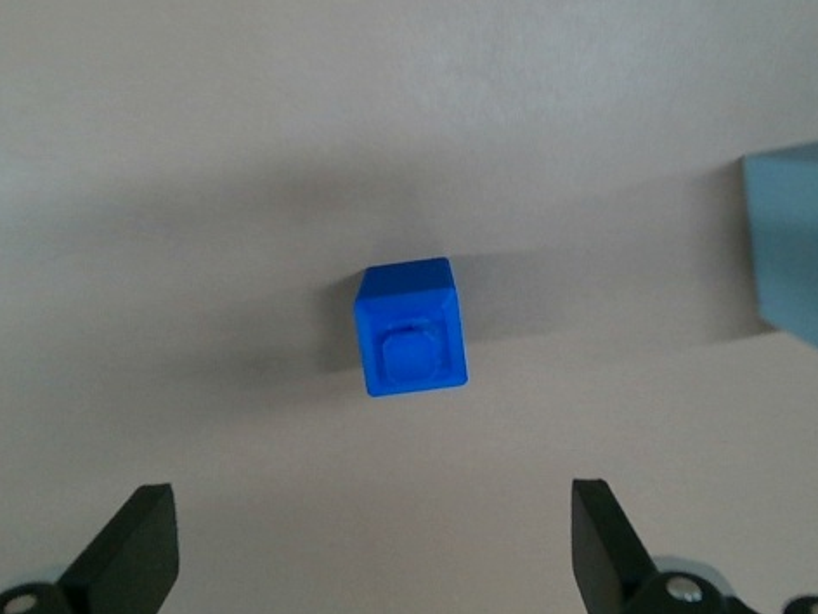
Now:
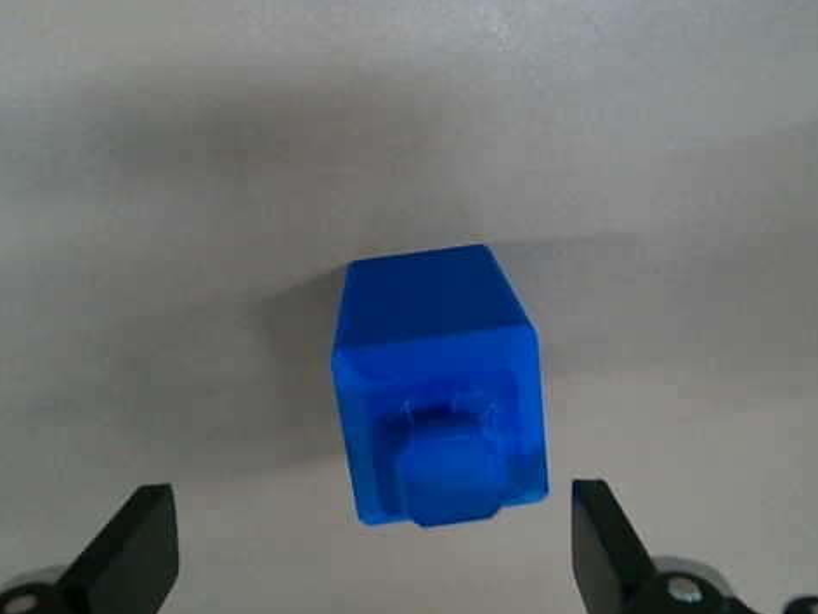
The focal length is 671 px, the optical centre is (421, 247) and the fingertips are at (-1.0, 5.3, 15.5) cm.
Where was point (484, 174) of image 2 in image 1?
[445, 216]
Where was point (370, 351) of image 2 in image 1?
[373, 300]
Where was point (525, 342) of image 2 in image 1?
[451, 296]
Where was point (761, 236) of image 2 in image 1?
[612, 253]
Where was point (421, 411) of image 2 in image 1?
[397, 329]
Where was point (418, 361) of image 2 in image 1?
[396, 305]
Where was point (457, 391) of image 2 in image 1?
[415, 319]
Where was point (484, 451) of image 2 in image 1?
[425, 344]
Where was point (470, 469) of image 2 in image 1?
[419, 355]
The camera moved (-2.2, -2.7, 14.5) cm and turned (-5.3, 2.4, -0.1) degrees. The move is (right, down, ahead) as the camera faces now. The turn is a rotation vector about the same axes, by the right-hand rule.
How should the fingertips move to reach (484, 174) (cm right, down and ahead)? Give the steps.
Same point in image 1: (445, 216)
Lens distortion: small
Without the rotation = (445, 216) rotated by (5.3, -2.4, 0.1) degrees = (417, 153)
Disparity in x = 417 − 484 = -67 px
Pixels from centre = 417 − 421 = -4 px
Depth = (focal length × move right − pixels from centre × move ahead) / disparity = (671 × (-2.2) − (-4) × 14.5) / (-67) = (-1476.2 − (-58)) / (-67) = -1418.2 / (-67) = 21.2 cm
Right of the camera = (x − centre x) × depth / focal length = (484 − 421) × 21.2 / 671 = 2.0 cm
Down from the camera = (y − centre y) × depth / focal length = (174 − 247) × 21.2 / 671 = -2.3 cm
Offset = (right, down, depth) − fingertips = (2.0, -2.3, 21.2) − (-1.0, 5.3, 15.5) = (3.0, -7.6, 5.7) cm
Between the fingers? no
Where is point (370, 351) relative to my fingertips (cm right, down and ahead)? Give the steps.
Same point in image 1: (373, 300)
Lens distortion: small
Without the rotation = (373, 300) rotated by (5.3, -2.4, 0.1) degrees = (345, 238)
Disparity in y = 238 − 351 = -113 px
Pixels from centre = 238 − 247 = -9 px
Depth = (focal length × move down − pixels from centre × move ahead) / disparity = (671 × (-2.7) − (-9) × 14.5) / (-113) = (-1811.7 − (-130.5)) / (-113) = -1681.2 / (-113) = 14.9 cm
Right of the camera = (x − centre x) × depth / focal length = (370 − 421) × 14.9 / 671 = -1.1 cm
Down from the camera = (y − centre y) × depth / focal length = (351 − 247) × 14.9 / 671 = 2.3 cm
Offset = (right, down, depth) − fingertips = (-1.1, 2.3, 14.9) − (-1.0, 5.3, 15.5) = (-0.1, -3.0, -0.6) cm
Between the fingers? no
